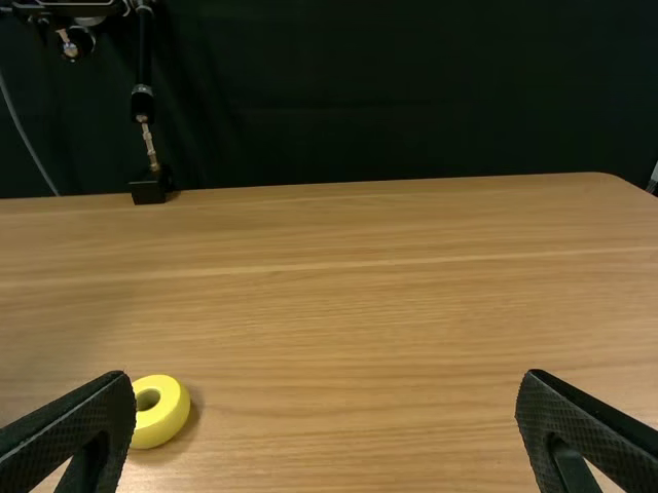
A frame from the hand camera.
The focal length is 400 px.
> Estimate the distance that separates the point at (215, 437) and the point at (101, 189). I need it in inches. Roughly is fine.
24 inches.
> How far off is the point at (215, 437) from whoever took this picture in inches? Roughly is fine.
10 inches.
> Which is farther out, the point at (279, 262) or the point at (379, 154)?
The point at (379, 154).
> Say whether the point at (235, 209) is located less than 51 inches from the camera that shot this.
Yes.
> Which is at a greater distance from the camera, the point at (101, 189) or the point at (462, 395)?
The point at (101, 189).
> Could you estimate how far the point at (509, 460) is from the camera in inches? Roughly is fine.
9 inches.
> How far do you reckon the point at (379, 154) is from the point at (279, 262) in inches? Roughly is fine.
15 inches.
